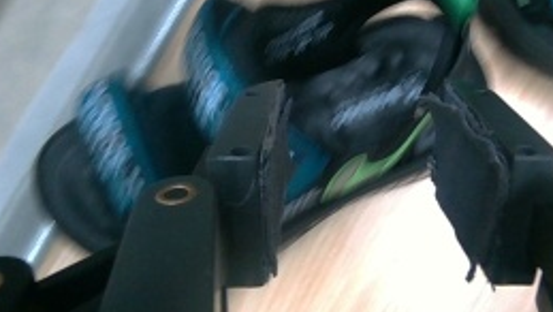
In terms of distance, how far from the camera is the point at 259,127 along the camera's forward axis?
0.09m

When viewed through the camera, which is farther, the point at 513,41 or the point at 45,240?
the point at 45,240

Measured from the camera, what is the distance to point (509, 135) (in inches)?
3.13

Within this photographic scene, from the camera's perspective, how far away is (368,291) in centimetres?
21.1

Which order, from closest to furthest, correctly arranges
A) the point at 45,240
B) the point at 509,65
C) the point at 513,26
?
the point at 513,26
the point at 509,65
the point at 45,240

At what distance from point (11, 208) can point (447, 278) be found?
0.20 m

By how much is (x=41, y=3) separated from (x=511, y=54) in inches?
9.00

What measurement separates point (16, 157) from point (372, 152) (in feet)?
0.56

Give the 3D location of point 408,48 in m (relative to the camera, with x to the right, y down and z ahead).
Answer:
(0.047, -0.038, 0.158)

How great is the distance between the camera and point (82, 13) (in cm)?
23.1

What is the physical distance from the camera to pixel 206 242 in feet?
0.22

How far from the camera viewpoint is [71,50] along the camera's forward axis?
23.1 cm

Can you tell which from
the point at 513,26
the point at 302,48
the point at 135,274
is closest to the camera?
the point at 135,274

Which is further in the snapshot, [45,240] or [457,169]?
[45,240]

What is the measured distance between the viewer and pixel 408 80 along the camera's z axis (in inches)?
6.21

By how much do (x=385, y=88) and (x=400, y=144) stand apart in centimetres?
2.2

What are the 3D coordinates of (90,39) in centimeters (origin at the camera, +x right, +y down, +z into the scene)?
(-8.8, -5.6, 23.0)

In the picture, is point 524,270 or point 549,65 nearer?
point 524,270

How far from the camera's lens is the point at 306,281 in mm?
214

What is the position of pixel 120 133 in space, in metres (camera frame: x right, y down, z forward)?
(-0.054, -0.008, 0.170)

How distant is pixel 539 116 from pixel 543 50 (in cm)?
3.9

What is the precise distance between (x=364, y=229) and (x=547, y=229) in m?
0.14

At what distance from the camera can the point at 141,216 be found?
7.3 cm
